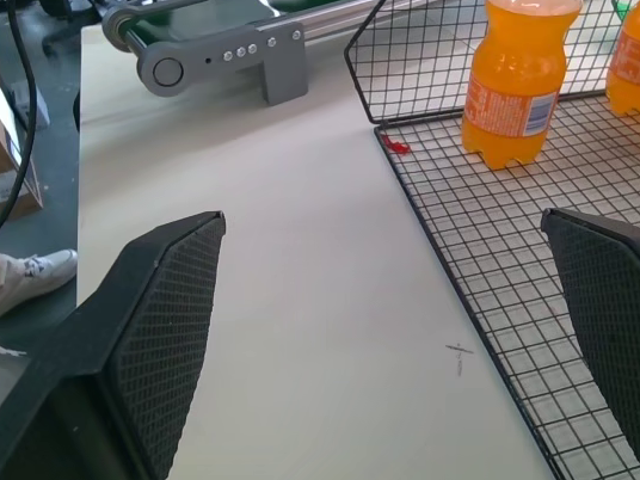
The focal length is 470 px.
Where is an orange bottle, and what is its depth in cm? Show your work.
Position in the image: (517, 59)
Edges: (484, 32), (565, 53)
Span in the image = sqrt((565 - 484)^2 + (53 - 32)^2) = 84 px
Actual span ≈ 5.1 cm
Distance from the camera = focal length * actual span / span in the image = 470 * 5.1 / 84 = 28.5 cm
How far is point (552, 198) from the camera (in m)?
0.318
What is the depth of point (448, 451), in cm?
20.0
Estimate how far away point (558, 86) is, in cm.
30.1
